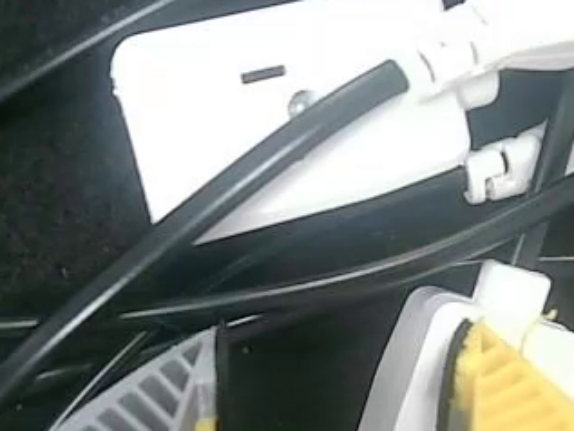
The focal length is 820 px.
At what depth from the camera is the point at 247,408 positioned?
0.145 m

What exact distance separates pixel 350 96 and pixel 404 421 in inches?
2.03

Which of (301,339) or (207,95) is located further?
(301,339)

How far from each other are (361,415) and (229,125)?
63 millimetres

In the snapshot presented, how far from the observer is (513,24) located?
114mm

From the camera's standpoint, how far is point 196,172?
0.115 meters

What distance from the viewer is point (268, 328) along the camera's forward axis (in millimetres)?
142

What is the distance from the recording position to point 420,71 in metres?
0.113

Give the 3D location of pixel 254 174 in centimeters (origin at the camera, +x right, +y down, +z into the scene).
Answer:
(-0.4, -0.5, 10.9)

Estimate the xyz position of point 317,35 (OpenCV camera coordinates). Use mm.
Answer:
(4, -25, 117)

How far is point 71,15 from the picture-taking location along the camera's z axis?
0.431ft

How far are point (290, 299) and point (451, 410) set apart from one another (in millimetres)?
30

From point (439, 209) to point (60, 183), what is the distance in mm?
64

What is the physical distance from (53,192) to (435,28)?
0.216ft

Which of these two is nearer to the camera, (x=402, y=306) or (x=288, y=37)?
(x=288, y=37)

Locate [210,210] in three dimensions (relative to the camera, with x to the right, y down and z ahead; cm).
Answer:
(-1.0, -0.1, 10.9)

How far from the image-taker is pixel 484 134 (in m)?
0.140

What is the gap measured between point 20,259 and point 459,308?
0.071 meters

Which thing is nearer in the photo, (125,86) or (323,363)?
(125,86)

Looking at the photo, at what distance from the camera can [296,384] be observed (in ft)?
0.479

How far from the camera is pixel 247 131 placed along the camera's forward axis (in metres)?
0.115
